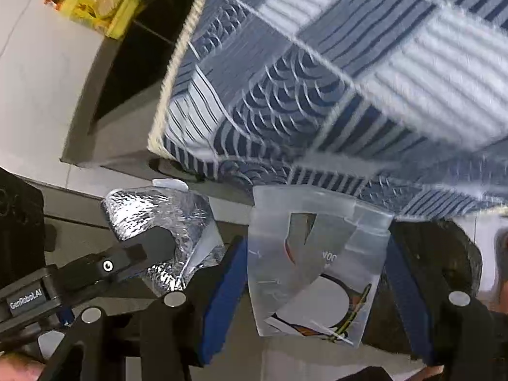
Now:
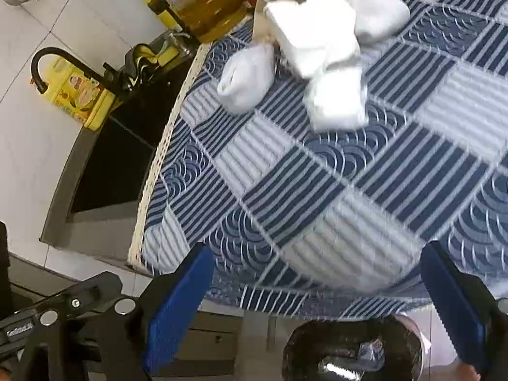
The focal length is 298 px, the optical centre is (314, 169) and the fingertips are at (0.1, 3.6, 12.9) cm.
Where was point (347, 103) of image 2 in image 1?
out of view
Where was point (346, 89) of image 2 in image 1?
out of view
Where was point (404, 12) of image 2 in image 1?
out of view
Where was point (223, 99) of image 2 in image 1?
out of view
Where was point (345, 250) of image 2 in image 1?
[452, 73]
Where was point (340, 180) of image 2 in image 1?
out of view
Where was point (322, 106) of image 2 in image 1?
out of view
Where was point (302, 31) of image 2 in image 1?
out of view
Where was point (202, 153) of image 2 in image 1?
[241, 7]
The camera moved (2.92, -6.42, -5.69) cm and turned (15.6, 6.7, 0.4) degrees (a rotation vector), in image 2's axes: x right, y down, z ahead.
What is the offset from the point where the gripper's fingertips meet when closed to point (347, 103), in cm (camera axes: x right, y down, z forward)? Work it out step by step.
Same point in image 1: out of view, so can't triangulate
Estimated depth: about 22.3 cm
Right of the camera = (x - centre x) * depth / focal length = (347 - 314) * 22.3 / 298 = 2.5 cm
Down from the camera = (y - centre y) * depth / focal length = (103 - 169) * 22.3 / 298 = -4.9 cm
From the fingertips = (right, down, depth) - fingertips = (2.5, -4.9, 22.3) - (0.1, 3.6, 12.9) = (2.4, -8.5, 9.4) cm
If I closed now, would that point be between the fingertips? no
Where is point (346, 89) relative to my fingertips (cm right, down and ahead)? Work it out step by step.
Same point in image 1: out of view, so can't triangulate
Estimated depth: about 22.4 cm
Right of the camera: about 2.5 cm
Down from the camera: about -6.2 cm
From the fingertips = (right, down, depth) - fingertips = (2.5, -6.2, 22.4) - (0.1, 3.6, 12.9) = (2.4, -9.8, 9.5) cm
If I closed now, would that point be between the fingertips? no
